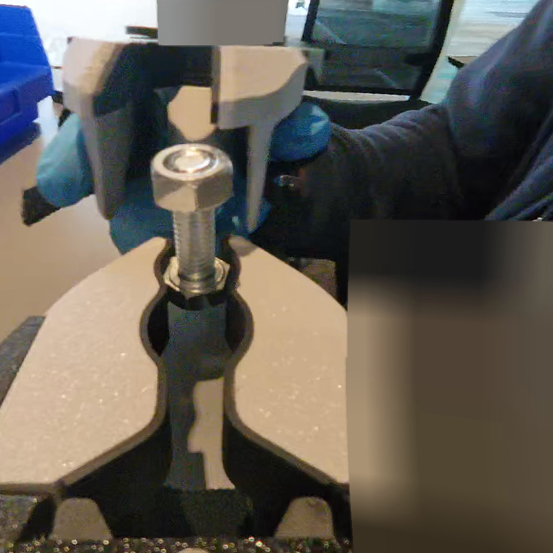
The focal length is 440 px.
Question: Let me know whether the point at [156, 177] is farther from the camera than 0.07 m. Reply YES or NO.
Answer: YES.

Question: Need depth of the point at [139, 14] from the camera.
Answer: Approx. 90.6 cm.

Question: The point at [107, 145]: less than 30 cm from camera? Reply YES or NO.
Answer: YES.

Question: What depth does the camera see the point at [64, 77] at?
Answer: Approx. 10.5 cm.

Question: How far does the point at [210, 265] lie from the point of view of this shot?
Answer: Approx. 10.6 cm.

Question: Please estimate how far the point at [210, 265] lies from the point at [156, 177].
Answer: Approx. 2.7 cm.

